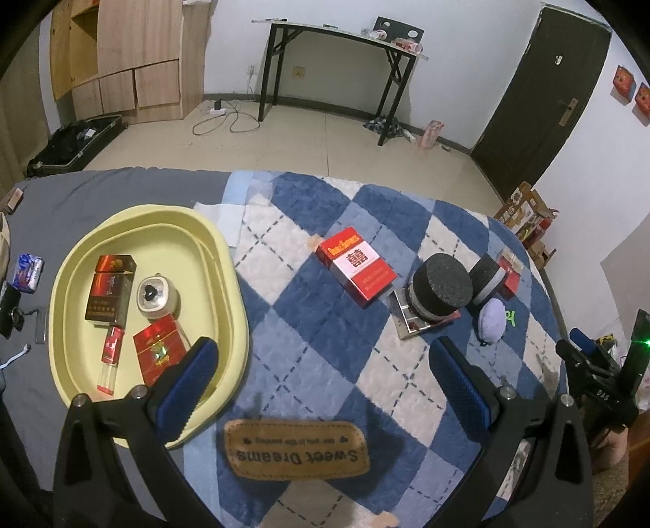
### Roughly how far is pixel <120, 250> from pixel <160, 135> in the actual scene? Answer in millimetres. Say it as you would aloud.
One thousand four hundred fifty millimetres.

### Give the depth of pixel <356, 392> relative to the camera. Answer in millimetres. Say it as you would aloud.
Two hundred thirty-seven millimetres.

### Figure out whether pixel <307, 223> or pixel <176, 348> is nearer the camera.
Pixel <176, 348>.

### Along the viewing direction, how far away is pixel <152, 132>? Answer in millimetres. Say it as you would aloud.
One thousand one hundred seventy-one millimetres.

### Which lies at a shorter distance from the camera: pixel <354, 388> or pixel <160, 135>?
Pixel <354, 388>.

